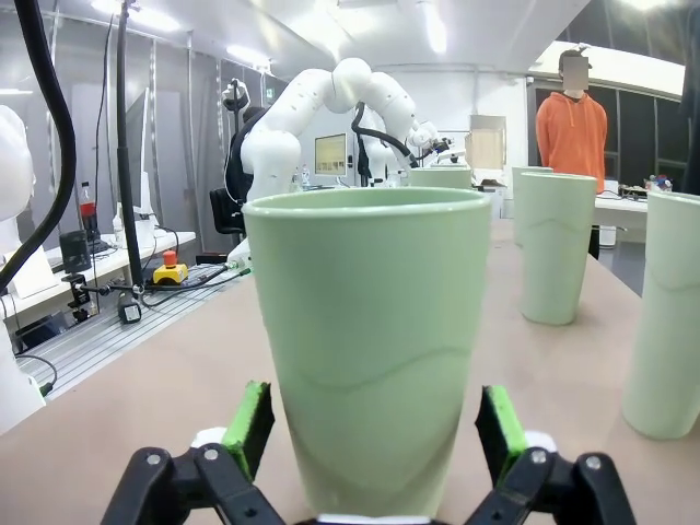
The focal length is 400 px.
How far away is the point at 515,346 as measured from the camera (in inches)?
14.33

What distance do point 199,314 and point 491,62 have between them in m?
5.79

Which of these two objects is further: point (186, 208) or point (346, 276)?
point (186, 208)

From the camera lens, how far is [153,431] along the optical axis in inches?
9.89

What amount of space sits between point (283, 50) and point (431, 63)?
7.311ft

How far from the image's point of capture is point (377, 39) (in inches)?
168.18

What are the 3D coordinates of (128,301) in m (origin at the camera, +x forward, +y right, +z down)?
(0.818, -0.515, 0.060)

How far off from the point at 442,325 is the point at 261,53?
538.9cm

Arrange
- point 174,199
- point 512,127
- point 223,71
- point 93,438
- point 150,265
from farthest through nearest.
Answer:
point 512,127, point 223,71, point 174,199, point 150,265, point 93,438

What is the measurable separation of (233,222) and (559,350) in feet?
9.05

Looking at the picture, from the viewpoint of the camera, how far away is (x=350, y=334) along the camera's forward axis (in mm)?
114

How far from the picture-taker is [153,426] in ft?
0.85

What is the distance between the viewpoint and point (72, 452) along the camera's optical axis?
215mm

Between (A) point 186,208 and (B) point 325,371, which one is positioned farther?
(A) point 186,208

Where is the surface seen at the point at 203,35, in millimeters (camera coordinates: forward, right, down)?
(3619, -1625, -2682)

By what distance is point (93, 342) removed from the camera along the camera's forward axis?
700 mm

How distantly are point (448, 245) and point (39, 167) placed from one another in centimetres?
340.8

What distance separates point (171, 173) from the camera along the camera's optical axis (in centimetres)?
380.0

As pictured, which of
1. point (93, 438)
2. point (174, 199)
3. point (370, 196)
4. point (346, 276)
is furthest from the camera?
point (174, 199)

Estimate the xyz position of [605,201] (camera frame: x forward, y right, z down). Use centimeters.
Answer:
(167.1, 129.3, -37.2)

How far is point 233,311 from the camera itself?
48.6 centimetres

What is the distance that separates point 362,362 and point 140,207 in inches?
43.98
